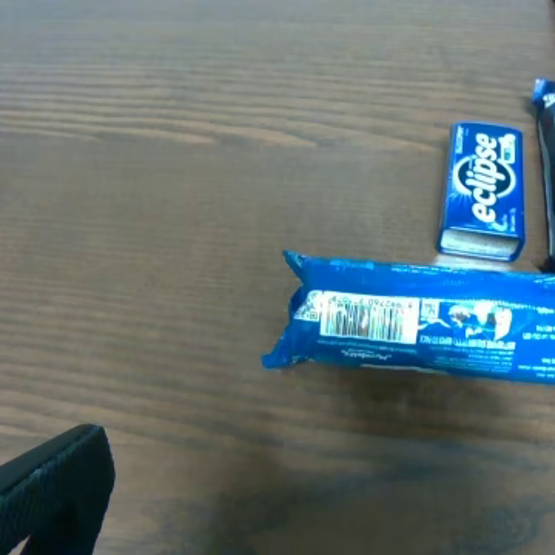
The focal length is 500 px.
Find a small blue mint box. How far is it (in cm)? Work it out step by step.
Position in the image: (481, 224)
Edges: (446, 186), (523, 194)
Size in the image = sqrt((523 - 446)**2 + (194 - 186)**2) = 77 px
Actual size ~ 3.7 cm
Distance from the camera = focal length * actual size / size in the image = 500 * 3.7 / 77 = 24.0 cm
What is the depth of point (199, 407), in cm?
20.9
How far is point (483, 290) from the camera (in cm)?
18.8
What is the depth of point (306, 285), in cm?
19.5
